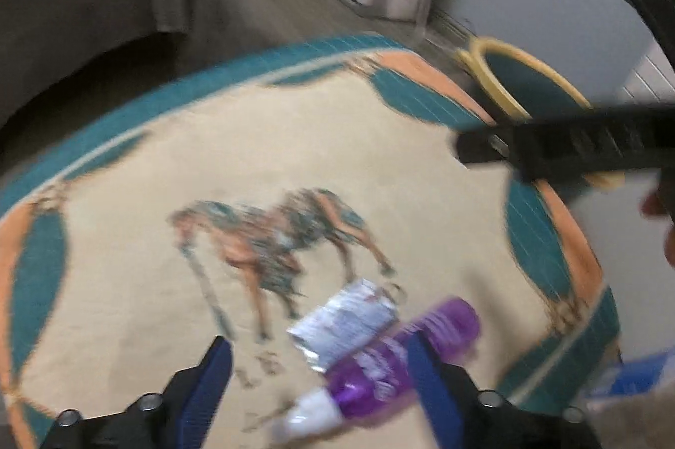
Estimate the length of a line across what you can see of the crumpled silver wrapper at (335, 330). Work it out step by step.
Real size ≈ 5.9 cm
Opposite edges: (303, 354), (386, 294)
Size in the image = √((386 − 303)² + (354 − 294)²) = 102 px
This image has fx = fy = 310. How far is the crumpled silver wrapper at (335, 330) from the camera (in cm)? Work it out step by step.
Depth = focal length × real size / size in the image = 310 × 5.9 / 102 = 17.9 cm
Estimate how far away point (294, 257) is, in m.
0.193
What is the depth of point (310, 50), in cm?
26.3
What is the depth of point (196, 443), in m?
0.072
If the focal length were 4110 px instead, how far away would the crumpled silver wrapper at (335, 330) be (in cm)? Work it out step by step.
Depth = focal length × real size / size in the image = 4110 × 5.9 / 102 = 237.7 cm
